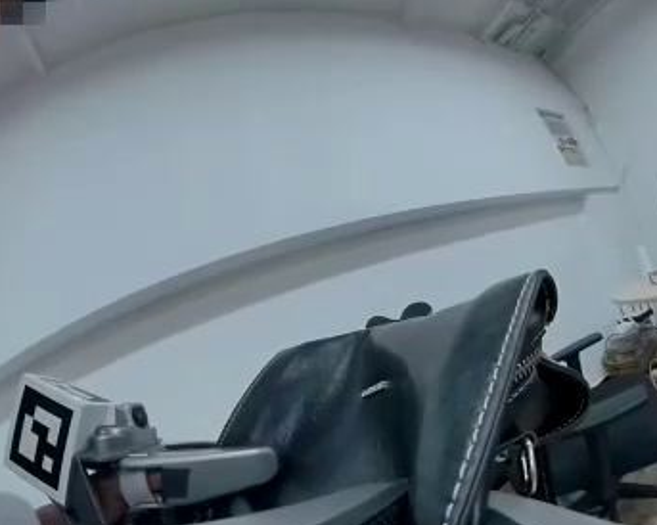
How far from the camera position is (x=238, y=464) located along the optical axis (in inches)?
6.26

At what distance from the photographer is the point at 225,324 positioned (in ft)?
3.694

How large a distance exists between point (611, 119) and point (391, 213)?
2502mm

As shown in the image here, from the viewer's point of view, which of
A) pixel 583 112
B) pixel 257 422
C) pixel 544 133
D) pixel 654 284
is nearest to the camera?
pixel 257 422

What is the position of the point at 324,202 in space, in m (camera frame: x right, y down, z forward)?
(-0.019, -0.242, 1.234)

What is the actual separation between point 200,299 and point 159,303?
0.160m

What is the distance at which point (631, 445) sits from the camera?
33.4 cm

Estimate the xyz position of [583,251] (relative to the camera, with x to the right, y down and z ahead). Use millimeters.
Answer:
(1790, -199, 1615)

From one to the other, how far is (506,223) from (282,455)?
1803 mm

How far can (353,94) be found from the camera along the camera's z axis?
4.942 ft

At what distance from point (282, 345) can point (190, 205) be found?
2.094ft

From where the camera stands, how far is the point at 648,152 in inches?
60.40

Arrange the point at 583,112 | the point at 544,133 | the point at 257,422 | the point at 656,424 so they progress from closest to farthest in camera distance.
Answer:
1. the point at 257,422
2. the point at 656,424
3. the point at 544,133
4. the point at 583,112

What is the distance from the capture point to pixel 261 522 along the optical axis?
0.066 meters

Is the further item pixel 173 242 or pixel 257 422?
pixel 173 242

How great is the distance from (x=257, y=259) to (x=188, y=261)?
0.837ft

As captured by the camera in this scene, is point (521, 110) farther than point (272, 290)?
Yes

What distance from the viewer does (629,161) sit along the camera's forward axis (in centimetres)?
171.5

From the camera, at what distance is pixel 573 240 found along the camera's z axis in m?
1.632

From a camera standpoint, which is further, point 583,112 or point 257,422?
point 583,112

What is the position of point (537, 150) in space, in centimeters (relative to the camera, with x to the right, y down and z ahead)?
(131.6, -85.5, 165.8)

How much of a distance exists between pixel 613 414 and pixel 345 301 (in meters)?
1.024

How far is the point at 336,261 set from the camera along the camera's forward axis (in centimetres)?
128.3
